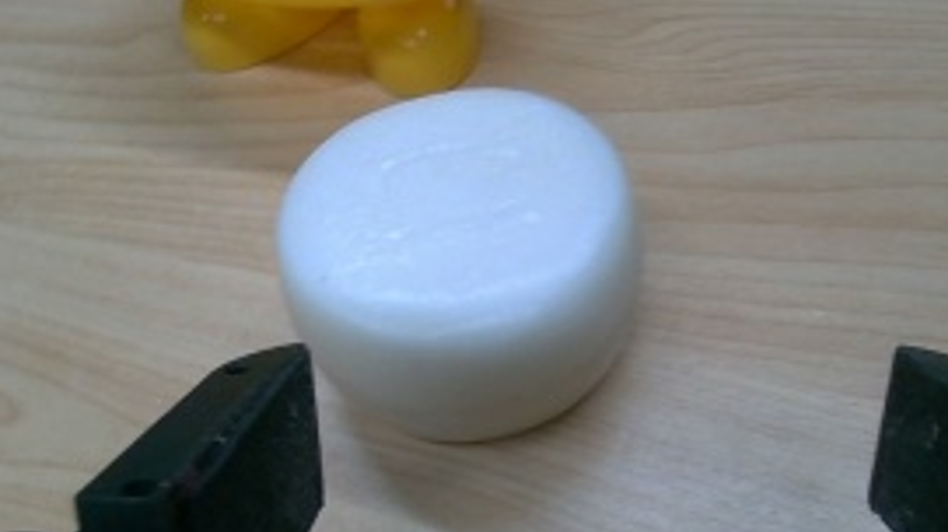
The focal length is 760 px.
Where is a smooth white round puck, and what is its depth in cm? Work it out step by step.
Position in the image: (463, 260)
Edge pixels: (289, 301), (636, 232)
Span in the image = sqrt((636 - 289)^2 + (301 - 232)^2) = 354 px
Actual span: about 5.8 cm
Depth = focal length * actual span / span in the image = 760 * 5.8 / 354 = 12.5 cm
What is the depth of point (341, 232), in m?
0.127
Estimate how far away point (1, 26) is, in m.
0.243
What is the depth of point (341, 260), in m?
0.124
